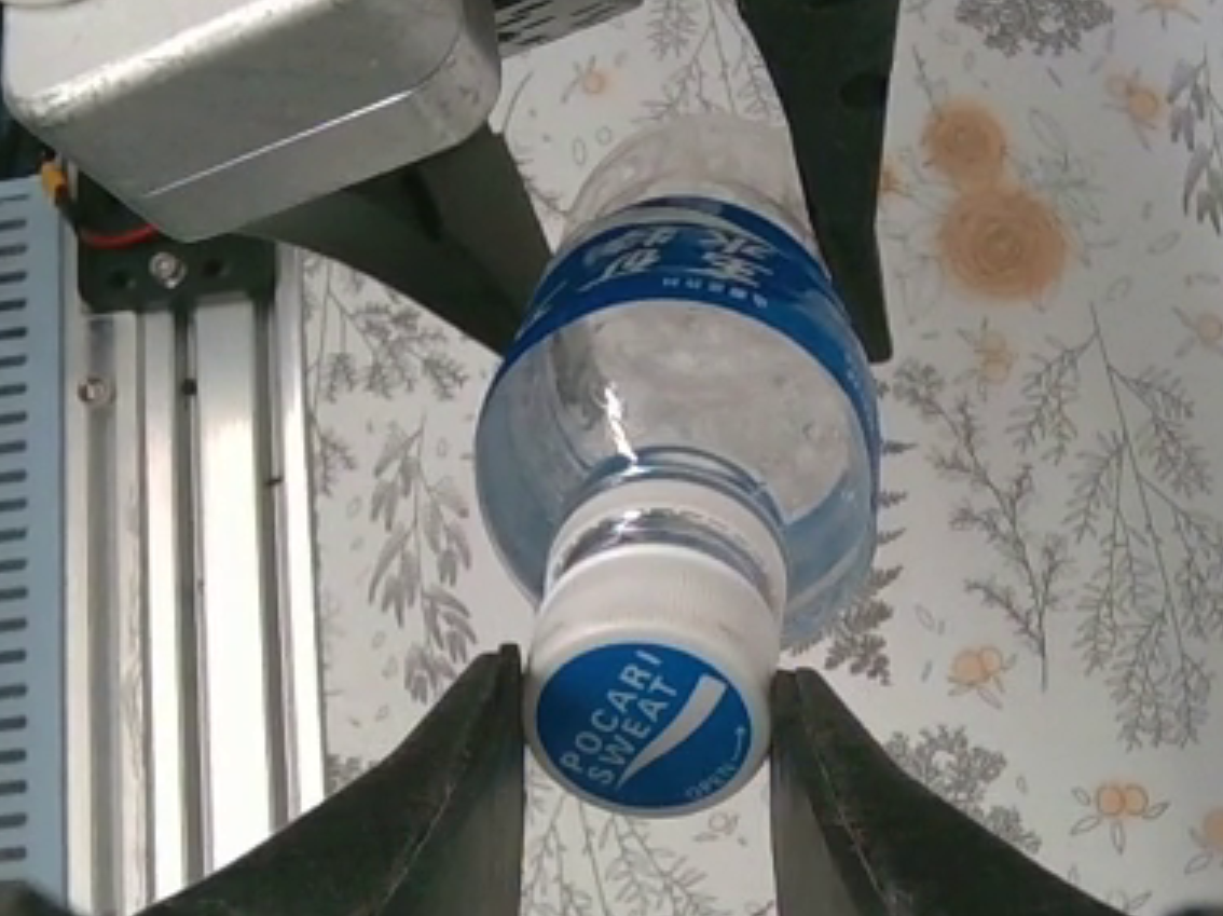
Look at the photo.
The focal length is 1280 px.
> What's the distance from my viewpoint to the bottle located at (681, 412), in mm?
171 mm
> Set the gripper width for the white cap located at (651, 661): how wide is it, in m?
0.027 m
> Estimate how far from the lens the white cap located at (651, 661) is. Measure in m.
0.137 m
